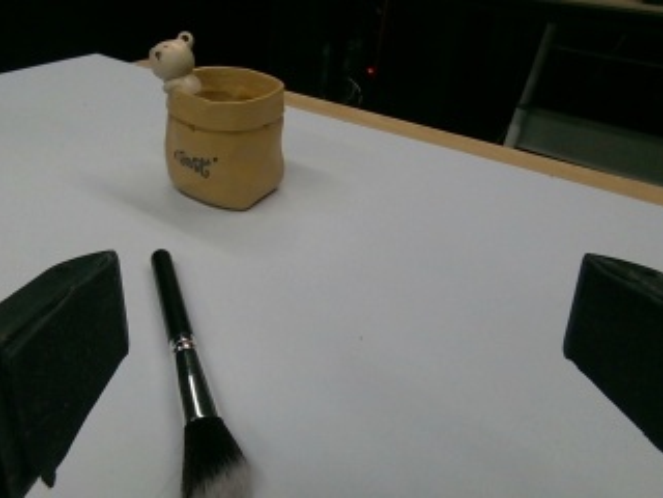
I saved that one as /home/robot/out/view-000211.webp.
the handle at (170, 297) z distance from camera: 21.9cm
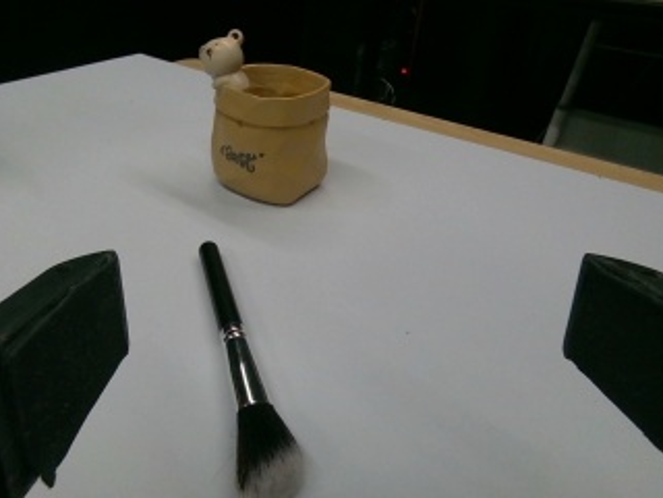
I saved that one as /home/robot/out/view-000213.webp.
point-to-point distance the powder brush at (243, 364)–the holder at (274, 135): 15.3cm
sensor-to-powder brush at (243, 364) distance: 18.8cm
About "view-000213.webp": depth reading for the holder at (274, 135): 28.3cm
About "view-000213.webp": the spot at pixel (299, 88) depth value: 32.3cm
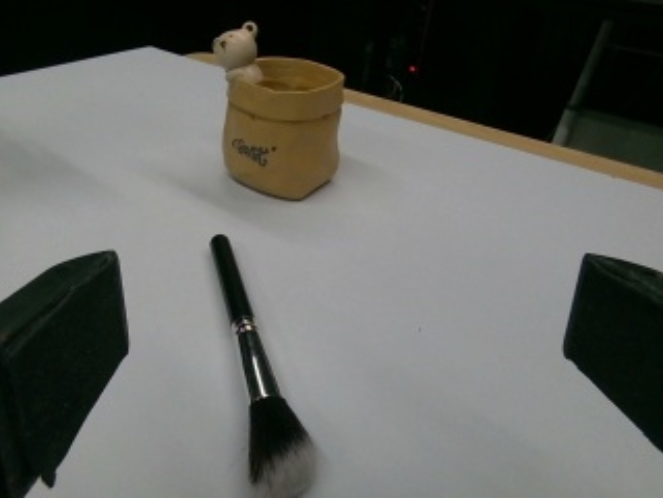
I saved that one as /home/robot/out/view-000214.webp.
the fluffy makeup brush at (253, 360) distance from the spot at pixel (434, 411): 7.7cm
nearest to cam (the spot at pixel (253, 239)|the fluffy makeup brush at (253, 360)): The fluffy makeup brush at (253, 360)
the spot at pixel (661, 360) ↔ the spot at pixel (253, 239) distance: 22.4cm
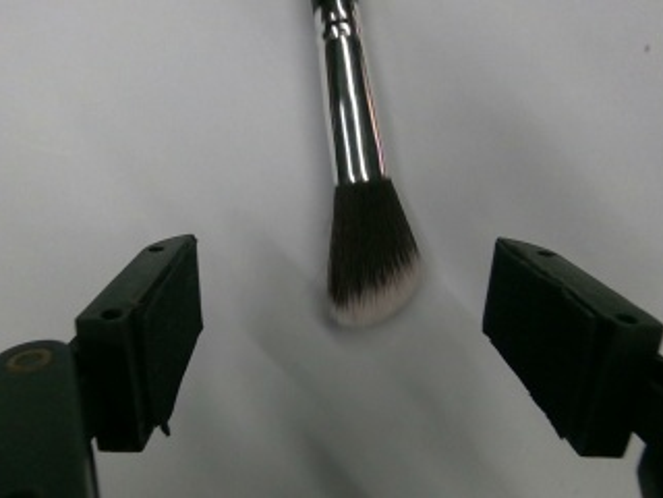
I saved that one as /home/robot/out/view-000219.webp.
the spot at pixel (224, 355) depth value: 12.4cm
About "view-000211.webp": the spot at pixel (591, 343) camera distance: 8.8cm
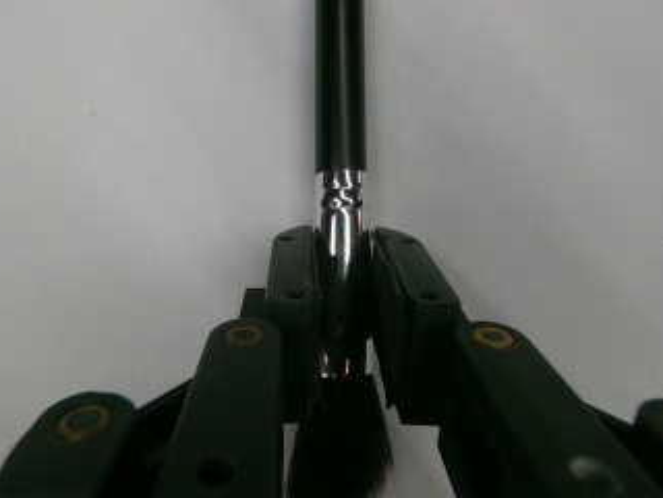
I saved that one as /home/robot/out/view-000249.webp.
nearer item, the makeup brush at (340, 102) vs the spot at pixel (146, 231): The makeup brush at (340, 102)
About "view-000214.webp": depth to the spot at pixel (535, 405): 19.3cm
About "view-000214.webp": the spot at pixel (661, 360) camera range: 7.4cm
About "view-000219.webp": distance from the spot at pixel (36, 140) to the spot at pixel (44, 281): 4.0cm
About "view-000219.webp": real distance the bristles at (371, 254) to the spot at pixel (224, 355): 5.1cm
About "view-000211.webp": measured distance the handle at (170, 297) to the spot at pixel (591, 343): 18.4cm
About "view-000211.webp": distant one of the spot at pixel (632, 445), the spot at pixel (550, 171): The spot at pixel (550, 171)
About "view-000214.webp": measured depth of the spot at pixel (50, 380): 6.2cm
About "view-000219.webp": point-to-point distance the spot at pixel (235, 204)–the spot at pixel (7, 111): 7.0cm
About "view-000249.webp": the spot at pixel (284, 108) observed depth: 11.2cm
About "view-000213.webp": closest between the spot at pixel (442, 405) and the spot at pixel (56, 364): The spot at pixel (56, 364)
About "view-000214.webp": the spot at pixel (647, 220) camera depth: 32.6cm
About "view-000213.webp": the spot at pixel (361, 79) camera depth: 176.3cm
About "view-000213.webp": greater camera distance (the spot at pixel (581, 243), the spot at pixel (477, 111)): The spot at pixel (477, 111)
